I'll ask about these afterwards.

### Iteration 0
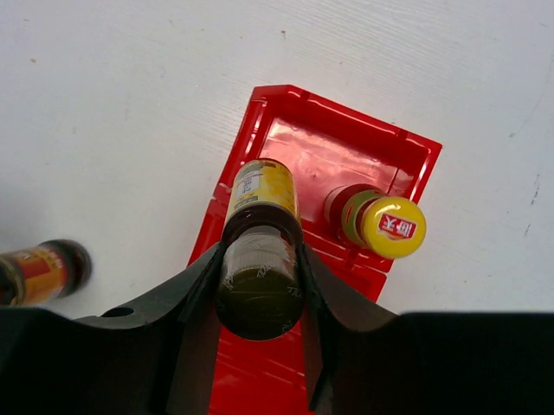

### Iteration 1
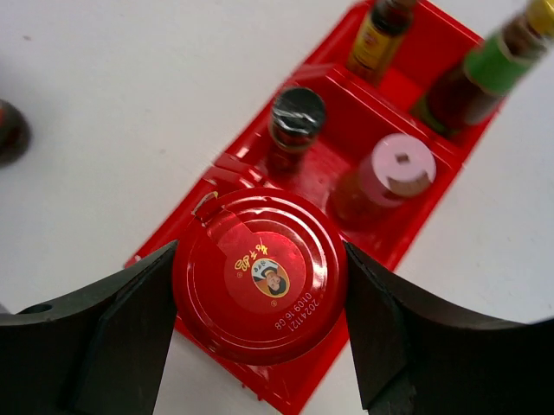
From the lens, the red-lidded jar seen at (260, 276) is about 12 cm away.
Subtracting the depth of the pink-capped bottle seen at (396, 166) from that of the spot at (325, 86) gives 5 cm.
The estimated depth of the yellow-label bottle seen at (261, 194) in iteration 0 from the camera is 15 cm.
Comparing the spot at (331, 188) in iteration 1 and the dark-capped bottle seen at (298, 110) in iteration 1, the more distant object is the spot at (331, 188) in iteration 1.
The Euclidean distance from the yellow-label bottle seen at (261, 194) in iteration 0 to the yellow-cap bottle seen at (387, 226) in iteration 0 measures 7 cm.
